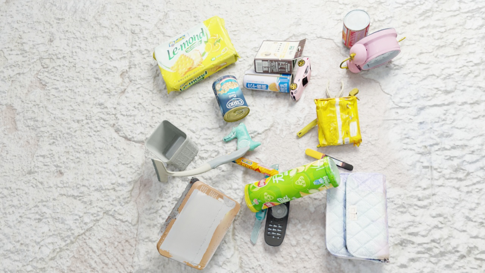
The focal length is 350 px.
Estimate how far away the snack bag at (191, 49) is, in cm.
102.8
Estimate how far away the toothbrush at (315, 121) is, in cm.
88.8
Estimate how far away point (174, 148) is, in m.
0.88
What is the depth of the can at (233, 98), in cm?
95.4
